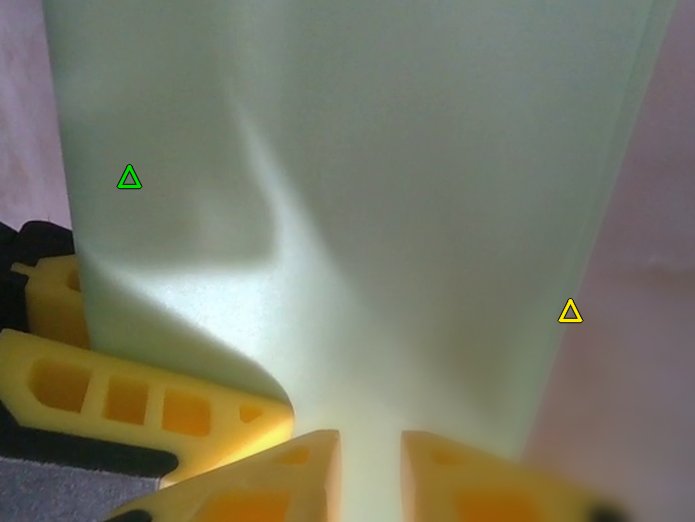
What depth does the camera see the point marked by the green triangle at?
3.6 inches
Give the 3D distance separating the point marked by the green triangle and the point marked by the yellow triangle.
2.9 inches
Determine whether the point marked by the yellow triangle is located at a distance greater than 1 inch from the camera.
yes
